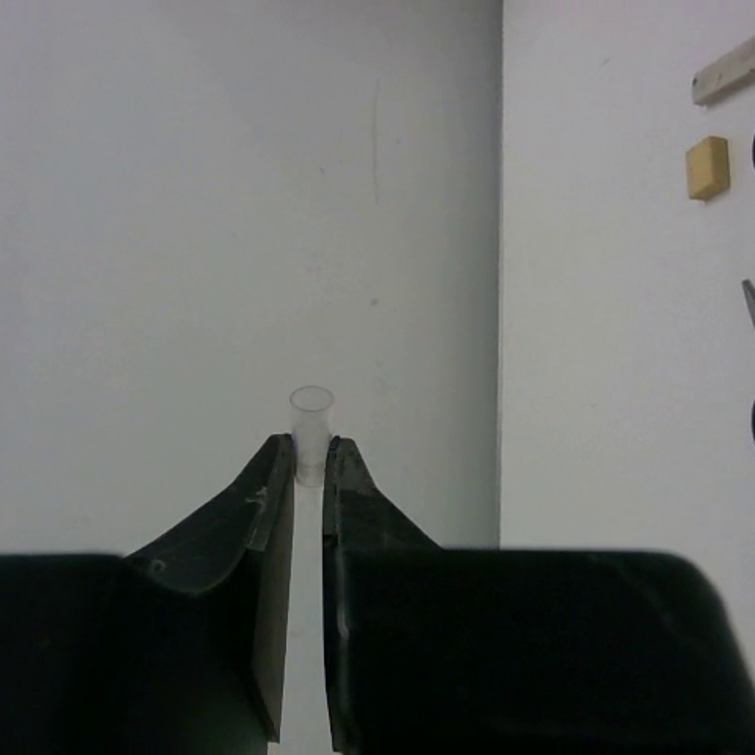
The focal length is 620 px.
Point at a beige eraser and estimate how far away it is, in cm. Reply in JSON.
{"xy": [710, 156], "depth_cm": 37.1}
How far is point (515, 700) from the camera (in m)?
0.03
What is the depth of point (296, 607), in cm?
69.4
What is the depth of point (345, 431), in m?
0.73
